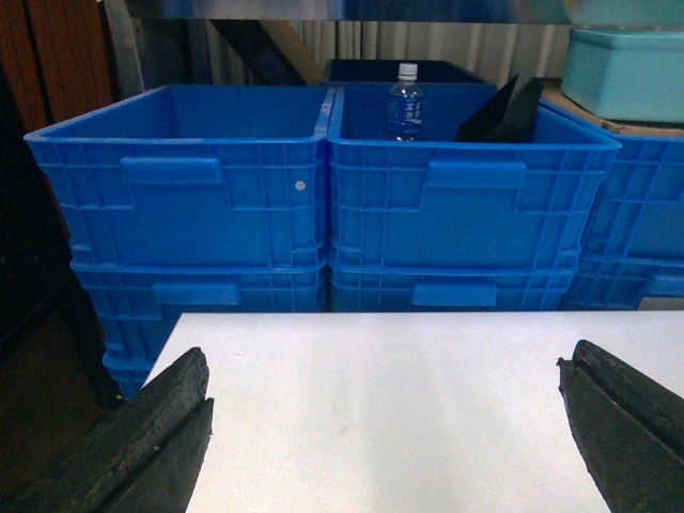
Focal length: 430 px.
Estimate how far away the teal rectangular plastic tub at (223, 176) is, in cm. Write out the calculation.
Physical size ≈ 29.9 cm
Endpoints: (46, 175), (326, 178)
Size in the image = √((326 - 46)² + (178 - 175)²) = 280 px
Distance = focal length · physical size / size in the image = 430 · 29.9 / 280 = 45.9 cm
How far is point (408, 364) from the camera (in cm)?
45.8
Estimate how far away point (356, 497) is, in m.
0.329
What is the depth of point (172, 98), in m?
0.781
